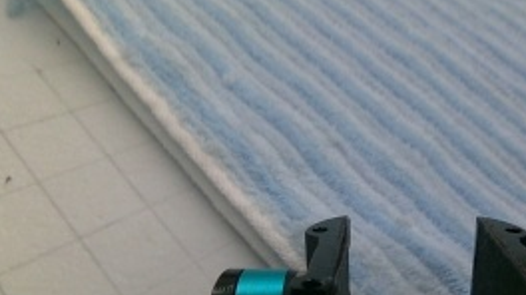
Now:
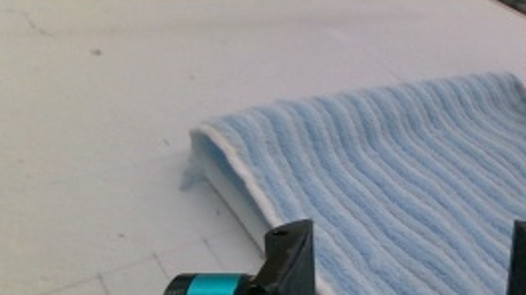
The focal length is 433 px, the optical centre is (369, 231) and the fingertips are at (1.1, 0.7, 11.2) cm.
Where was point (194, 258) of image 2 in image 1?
[21, 88]
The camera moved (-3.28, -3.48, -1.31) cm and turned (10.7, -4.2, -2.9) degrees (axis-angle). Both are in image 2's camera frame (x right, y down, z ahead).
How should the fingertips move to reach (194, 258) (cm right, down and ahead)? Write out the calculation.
Same point in image 1: (21, 88)
Lens distortion: small
With the camera's turn undone = (21, 88) rotated by (-10.7, 4.2, 2.9) degrees = (89, 164)
Disparity in x = 89 - 194 = -105 px
Pixels from centre = 89 - 369 = -280 px
Depth = (focal length · move right - pixels from centre · move ahead) / disparity = (433 · (-3.28) - (-280) · (-1.31)) / (-105) = (-1420.24 - 366.8) / (-105) = -1787.04 / (-105) = 17.0 cm
Right of the camera = (x - centre x) · depth / focal length = (194 - 369) · 17.0 / 433 = -6.9 cm
Down from the camera = (y - centre y) · depth / focal length = (258 - 231) · 17.0 / 433 = 1.1 cm
Offset = (right, down, depth) - fingertips = (-6.9, 1.1, 17.0) - (1.1, 0.7, 11.2) = (-8.0, 0.4, 5.8) cm
Between the fingers? no
